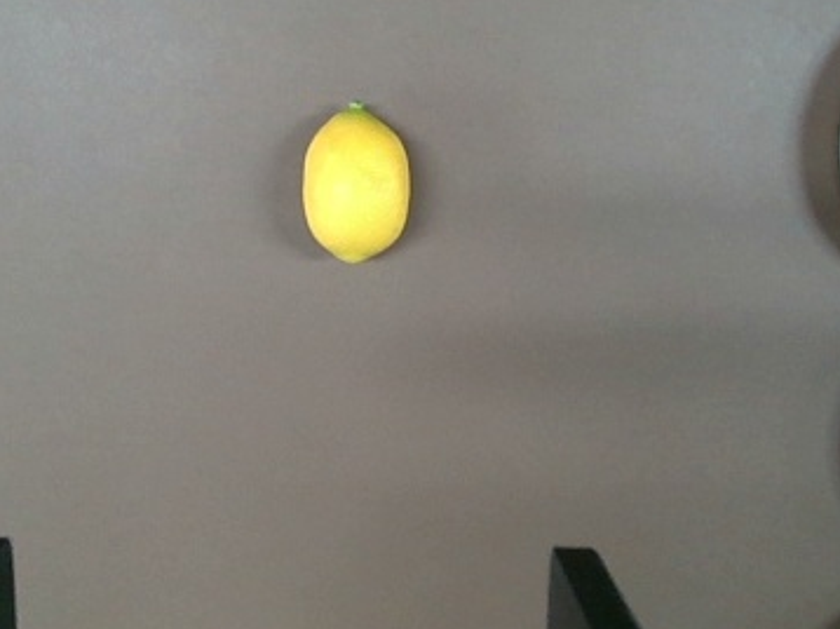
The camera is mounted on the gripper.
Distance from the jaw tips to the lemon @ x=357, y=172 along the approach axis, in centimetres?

The lemon @ x=357, y=172: 35.3 cm.

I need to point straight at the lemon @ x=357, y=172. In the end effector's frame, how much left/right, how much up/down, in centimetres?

Move 1.9 cm to the right and 7.3 cm up.

